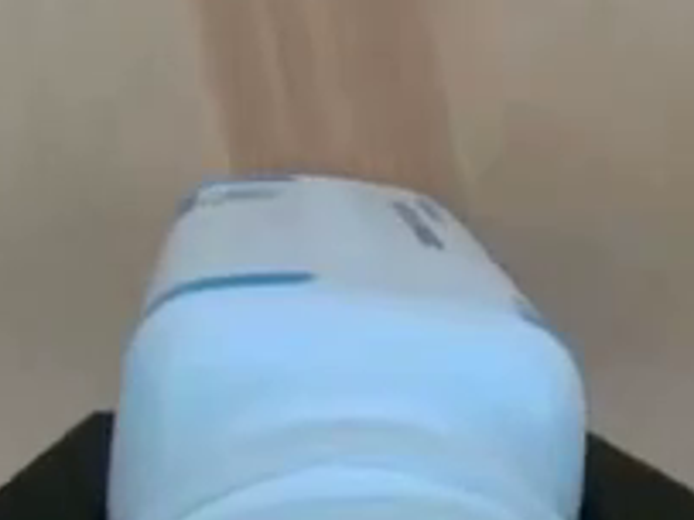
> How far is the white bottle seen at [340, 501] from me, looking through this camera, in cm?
6.4
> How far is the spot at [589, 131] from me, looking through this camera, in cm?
13.8
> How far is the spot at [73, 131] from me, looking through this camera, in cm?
13.8
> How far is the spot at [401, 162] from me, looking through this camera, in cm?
13.9
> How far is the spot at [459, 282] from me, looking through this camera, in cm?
9.0
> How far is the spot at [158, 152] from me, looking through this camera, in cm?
13.9
